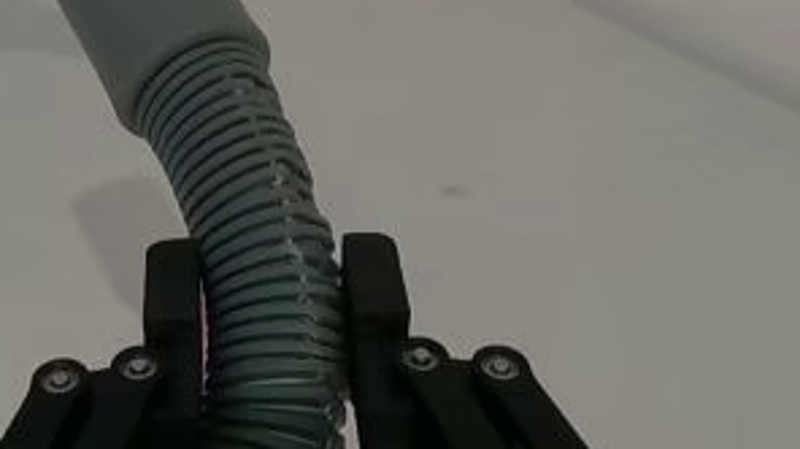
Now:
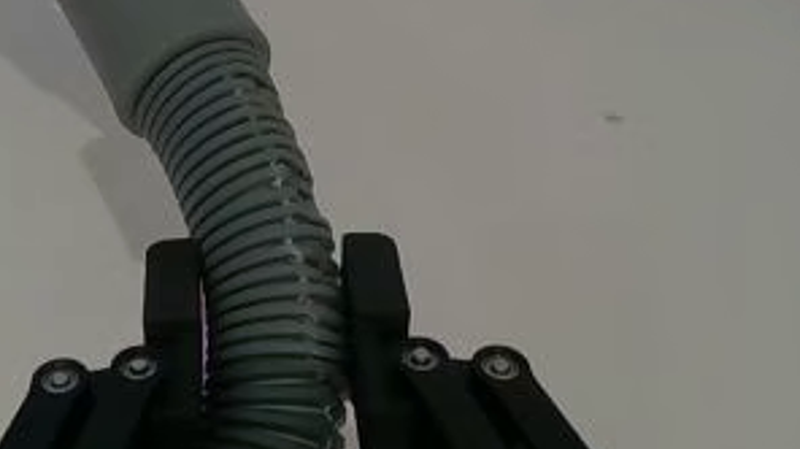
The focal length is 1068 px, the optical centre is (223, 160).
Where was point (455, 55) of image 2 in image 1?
hidden
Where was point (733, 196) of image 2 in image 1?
[542, 260]
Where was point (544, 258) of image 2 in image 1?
hidden
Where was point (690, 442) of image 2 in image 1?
out of view
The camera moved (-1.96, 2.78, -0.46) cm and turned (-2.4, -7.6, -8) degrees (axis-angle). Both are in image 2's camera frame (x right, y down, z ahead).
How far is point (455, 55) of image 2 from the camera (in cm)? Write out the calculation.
Match in image 1: hidden, so can't triangulate
Depth by eye ≈ 43.6 cm
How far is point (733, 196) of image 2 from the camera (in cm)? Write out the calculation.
Match in image 1: (542, 260)
Lens distortion: small
Corrected for the turn = (542, 260) rotated by (2.4, 7.6, 8) degrees = (686, 274)
Parallax in y = 274 − 196 = 78 px
Pixels from centre = 274 − 160 = 114 px
Depth = (focal length × move down − pixels from centre × move ahead) ÷ parallax = (1068 × 2.78 − 114 × (-0.46)) ÷ 78 = (2969.04 − (-52.44)) ÷ 78 = 3021.48 ÷ 78 = 38.7 cm
